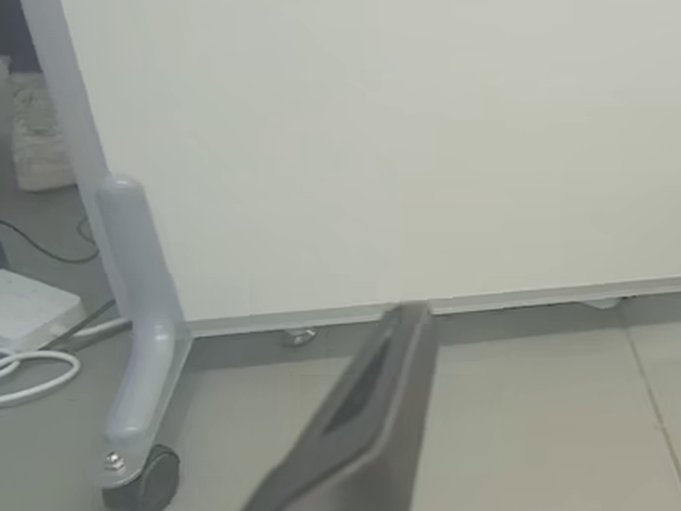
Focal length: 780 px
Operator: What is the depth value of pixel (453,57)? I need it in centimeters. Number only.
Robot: 70.0
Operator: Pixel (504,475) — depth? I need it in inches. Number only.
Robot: 28.4
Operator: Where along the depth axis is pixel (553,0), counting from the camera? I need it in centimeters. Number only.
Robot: 66.5
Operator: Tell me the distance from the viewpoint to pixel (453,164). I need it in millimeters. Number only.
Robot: 755
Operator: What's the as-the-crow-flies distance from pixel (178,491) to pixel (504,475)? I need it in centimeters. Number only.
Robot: 29.6
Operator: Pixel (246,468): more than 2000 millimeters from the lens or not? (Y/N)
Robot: N.
